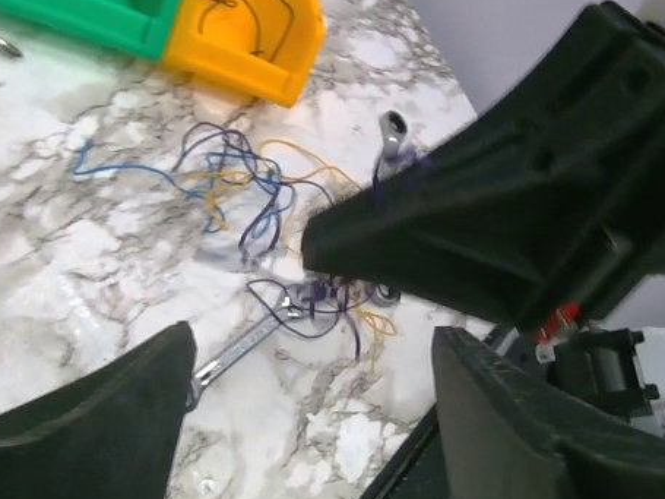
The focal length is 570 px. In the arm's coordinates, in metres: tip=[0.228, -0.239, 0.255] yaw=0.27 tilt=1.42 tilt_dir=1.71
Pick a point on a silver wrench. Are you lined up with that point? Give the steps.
Silver wrench: at (287, 309)
Spot straight below the gripper: (61, 464)
Offset right in the image ~ 0.140 m
Offset up in the image ~ 0.130 m
Image right, in the arm's axes = (cos(yaw), sin(yaw)) = (cos(0.27), sin(0.27)) = (0.964, 0.267)
Image up, in the arm's axes = (-sin(yaw), cos(yaw)) = (-0.267, 0.964)
Move = offset right * image right + offset up * image up = 0.140 * (0.964, 0.267) + 0.130 * (-0.267, 0.964) = (0.100, 0.163) m
New position = tip + move = (0.228, -0.239) + (0.100, 0.163) = (0.328, -0.076) m
Length of the move = sqrt(0.100**2 + 0.163**2) = 0.191 m
Lined up (within 0.02 m)? 0.191 >= 0.02, so no
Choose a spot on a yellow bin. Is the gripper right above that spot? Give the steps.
Yellow bin: at (247, 31)
Spot straight below the gripper: (61, 464)
Offset right in the image ~ 0.073 m
Offset up in the image ~ 0.385 m
Image right, in the arm's axes = (cos(yaw), sin(yaw)) = (cos(0.27), sin(0.27)) = (0.964, 0.267)
Image up, in the arm's axes = (-sin(yaw), cos(yaw)) = (-0.267, 0.964)
Move = offset right * image right + offset up * image up = 0.073 * (0.964, 0.267) + 0.385 * (-0.267, 0.964) = (-0.032, 0.391) m
New position = tip + move = (0.228, -0.239) + (-0.032, 0.391) = (0.196, 0.152) m
Length of the move = sqrt((-0.032)**2 + 0.391**2) = 0.392 m
Lined up (within 0.02 m)? 0.392 >= 0.02, so no
